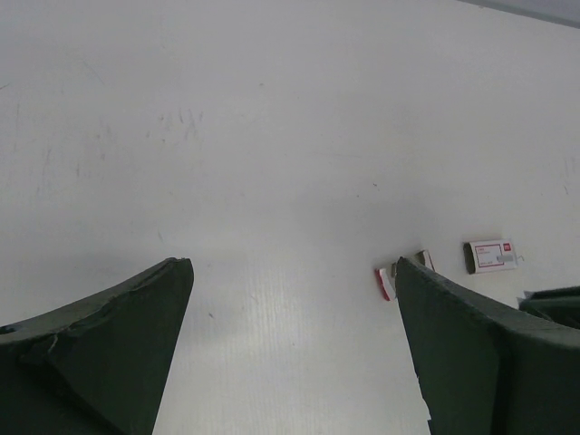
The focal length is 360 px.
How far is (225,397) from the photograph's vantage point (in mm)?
336

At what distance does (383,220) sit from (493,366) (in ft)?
1.155

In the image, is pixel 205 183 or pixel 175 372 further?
pixel 205 183

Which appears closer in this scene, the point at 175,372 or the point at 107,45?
the point at 175,372

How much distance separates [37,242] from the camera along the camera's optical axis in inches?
12.35

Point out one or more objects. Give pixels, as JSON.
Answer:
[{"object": "tray", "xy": [389, 280]}]

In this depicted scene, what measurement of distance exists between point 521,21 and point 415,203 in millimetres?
378

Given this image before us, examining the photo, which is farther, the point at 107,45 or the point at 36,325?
the point at 107,45

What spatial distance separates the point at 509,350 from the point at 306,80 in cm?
40.2

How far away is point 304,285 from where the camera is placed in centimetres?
37.8

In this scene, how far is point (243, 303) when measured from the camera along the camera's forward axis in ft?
1.170

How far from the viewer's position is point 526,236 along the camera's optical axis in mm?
479

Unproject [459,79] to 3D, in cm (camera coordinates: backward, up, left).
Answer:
(-49.3, 19.9, -23.7)

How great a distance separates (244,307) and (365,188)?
0.637ft

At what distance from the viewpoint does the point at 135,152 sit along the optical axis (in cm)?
35.2

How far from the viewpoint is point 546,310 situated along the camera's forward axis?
10.11 inches

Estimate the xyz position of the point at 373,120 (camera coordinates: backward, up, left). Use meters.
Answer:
(-0.439, 0.125, -0.103)

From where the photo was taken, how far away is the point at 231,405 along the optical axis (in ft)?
1.104
